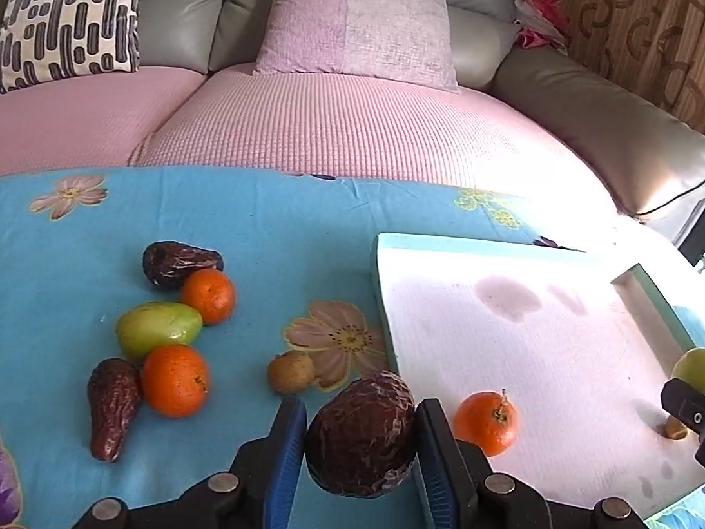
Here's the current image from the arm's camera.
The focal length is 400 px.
Suppose a person claims the dark brown wrinkled avocado-shaped fruit seen at (361,435) is farther from the lens than the small brown round fruit seen at (290,370). Is that person right or wrong? wrong
Is `depth(the dark brown wrinkled avocado-shaped fruit seen at (361,435)) - depth(the small brown round fruit seen at (290,370))` positive or negative? negative
